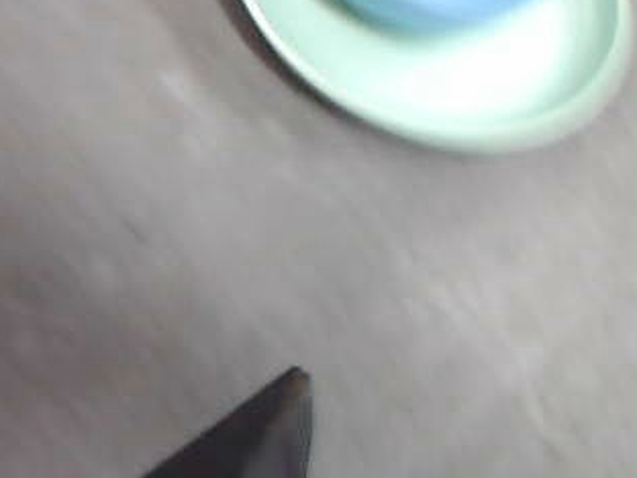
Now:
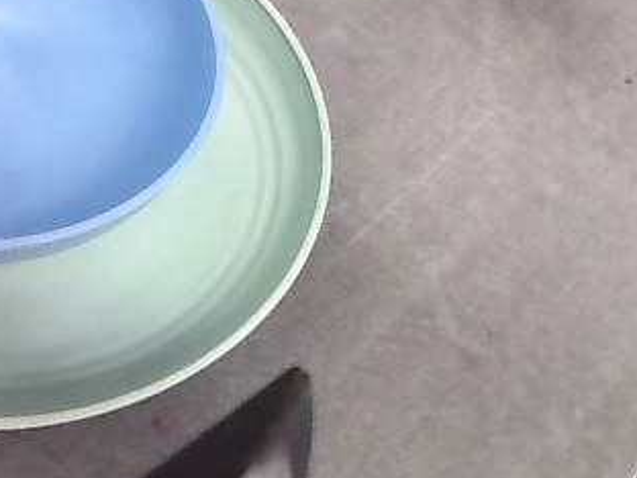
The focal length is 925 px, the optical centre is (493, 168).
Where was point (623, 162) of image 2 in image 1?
out of view
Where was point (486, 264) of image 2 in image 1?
[576, 359]
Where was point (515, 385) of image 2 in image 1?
out of view
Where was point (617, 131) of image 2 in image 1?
out of view
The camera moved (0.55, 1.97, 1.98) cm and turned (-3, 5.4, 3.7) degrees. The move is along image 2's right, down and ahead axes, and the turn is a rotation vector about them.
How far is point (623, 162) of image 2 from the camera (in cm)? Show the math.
Match in image 1: out of view, so can't triangulate
Depth ≈ 43.9 cm
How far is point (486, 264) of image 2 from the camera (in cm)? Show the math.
Match in image 1: (576, 359)
Lens distortion: small
Without the rotation = (576, 359) rotated by (3, -5.4, -3.7) degrees = (499, 305)
Shift in y = 305 − 264 = 41 px
Pixels from centre = 305 − 168 = 137 px
Depth = (focal length × move down − pixels from centre × move ahead) ÷ shift = (925 × 1.97 − 137 × 1.98) ÷ 41 = (1822.25 − 271.26) ÷ 41 = 1550.99 ÷ 41 = 37.8 cm
